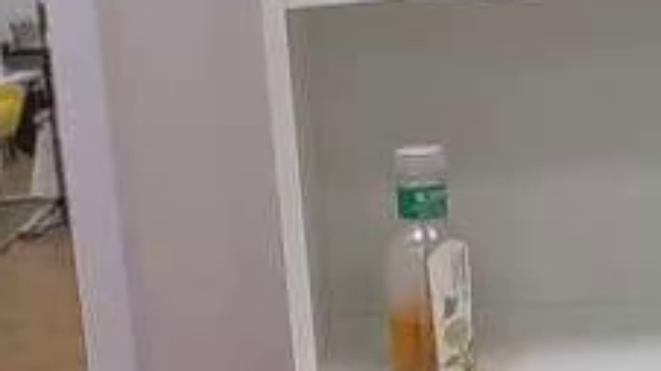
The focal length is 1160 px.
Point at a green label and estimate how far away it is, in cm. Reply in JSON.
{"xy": [422, 205], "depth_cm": 93.1}
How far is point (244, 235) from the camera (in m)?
1.176
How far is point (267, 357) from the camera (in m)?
1.197
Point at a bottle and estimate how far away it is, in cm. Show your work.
Position in the image: (428, 267)
Edges: (386, 271), (465, 268)
Apparent size = √((465 − 386)² + (271 − 268)²) = 79 px
True size ≈ 6.3 cm
Depth = focal length × true size / apparent size = 1160 × 6.3 / 79 = 92.5 cm
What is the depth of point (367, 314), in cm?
115.6
